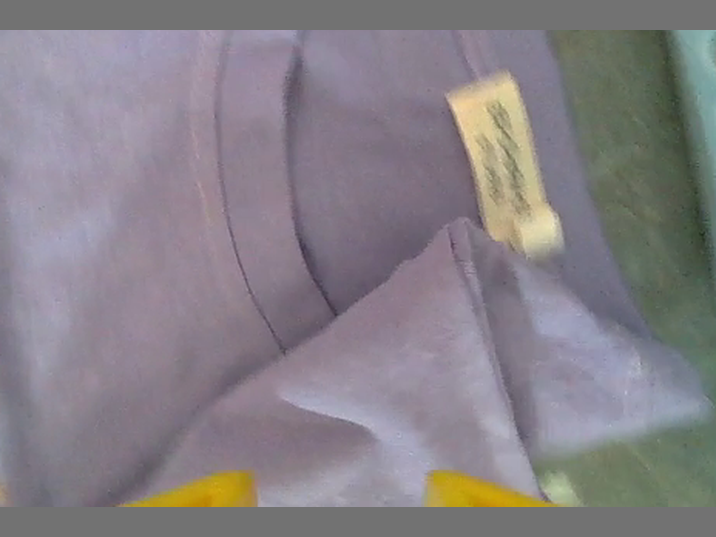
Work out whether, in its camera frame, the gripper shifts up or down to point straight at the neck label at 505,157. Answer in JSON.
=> {"answer": "up"}
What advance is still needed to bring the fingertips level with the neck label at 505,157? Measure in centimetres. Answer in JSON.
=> {"answer_cm": 7.9}
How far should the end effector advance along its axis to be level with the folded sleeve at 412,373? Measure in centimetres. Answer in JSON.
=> {"answer_cm": 4.4}
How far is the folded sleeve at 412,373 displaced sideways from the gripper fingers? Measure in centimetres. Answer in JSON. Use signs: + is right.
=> {"right_cm": 1.6}
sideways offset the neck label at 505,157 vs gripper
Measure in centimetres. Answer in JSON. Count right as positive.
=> {"right_cm": 4.0}
